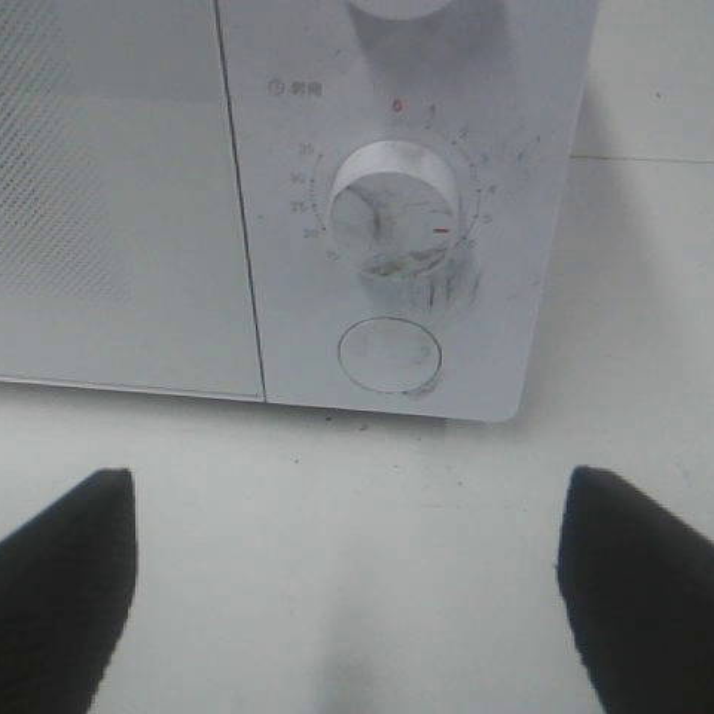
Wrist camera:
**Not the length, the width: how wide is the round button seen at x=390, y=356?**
It's about 0.035 meters across.

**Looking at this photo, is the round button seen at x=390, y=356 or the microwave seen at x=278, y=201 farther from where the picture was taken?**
The round button sits farther back.

